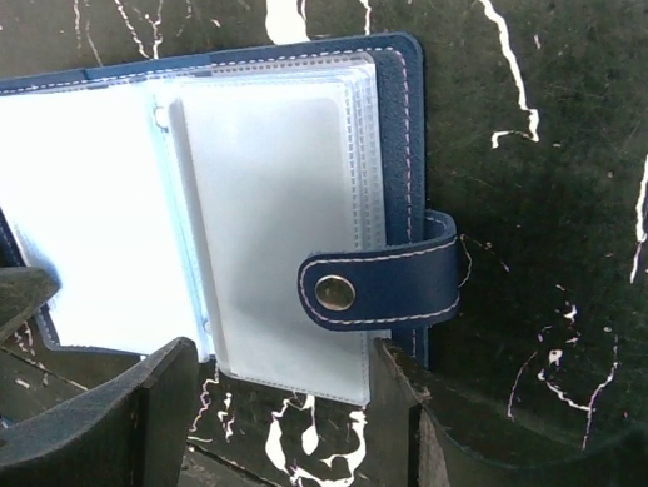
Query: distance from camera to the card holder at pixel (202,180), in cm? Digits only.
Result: 15.3
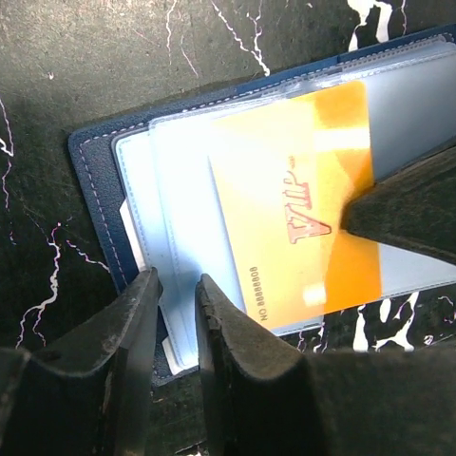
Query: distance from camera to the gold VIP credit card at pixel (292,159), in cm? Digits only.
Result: 13.9
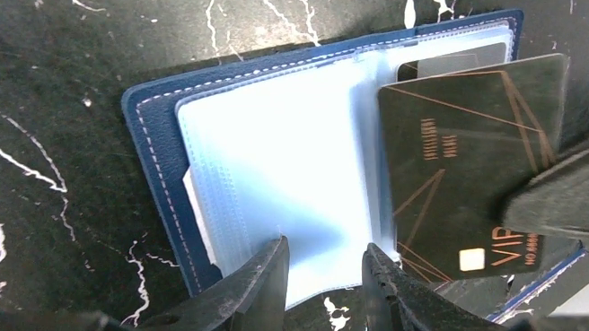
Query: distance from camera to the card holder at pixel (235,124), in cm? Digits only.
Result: 11.7
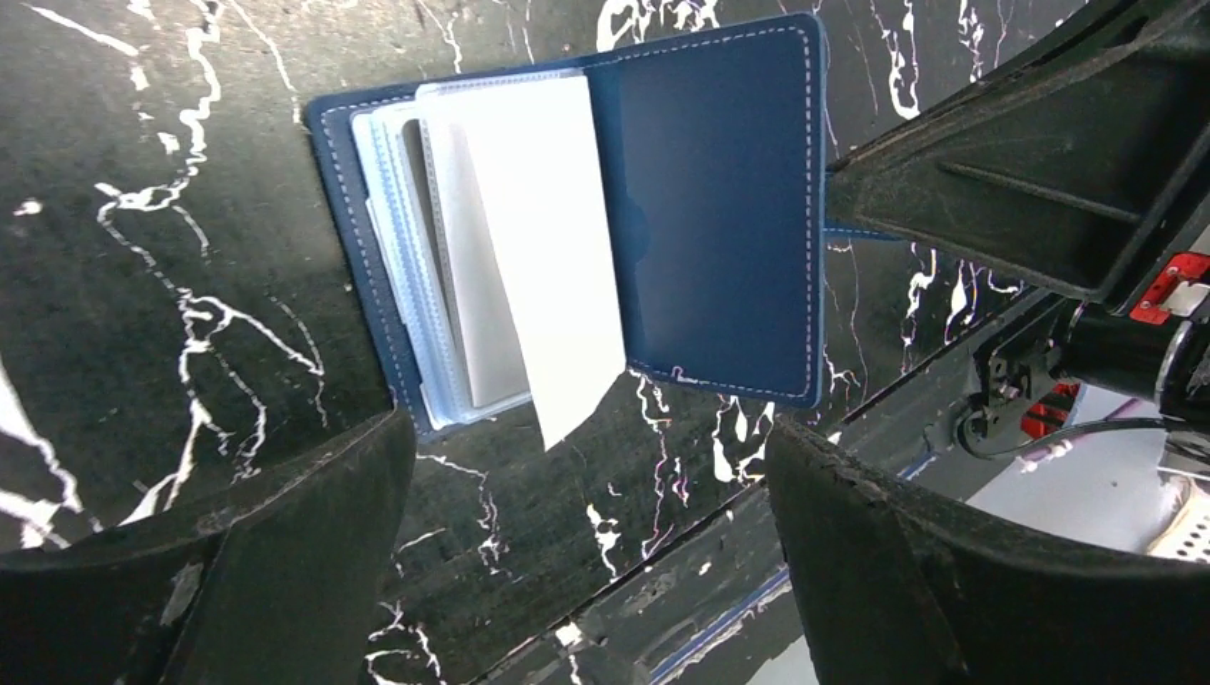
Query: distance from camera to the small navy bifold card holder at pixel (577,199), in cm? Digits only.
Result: 18.6
